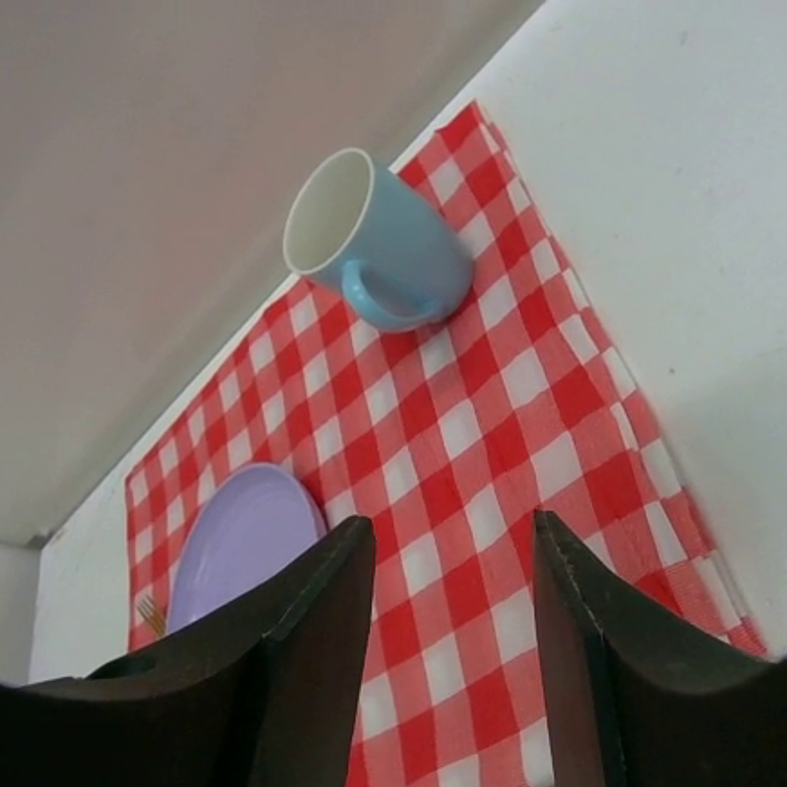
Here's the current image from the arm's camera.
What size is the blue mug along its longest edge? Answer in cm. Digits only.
12.2
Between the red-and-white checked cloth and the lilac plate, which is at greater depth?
lilac plate
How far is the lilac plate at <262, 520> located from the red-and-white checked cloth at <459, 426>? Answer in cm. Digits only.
20.0
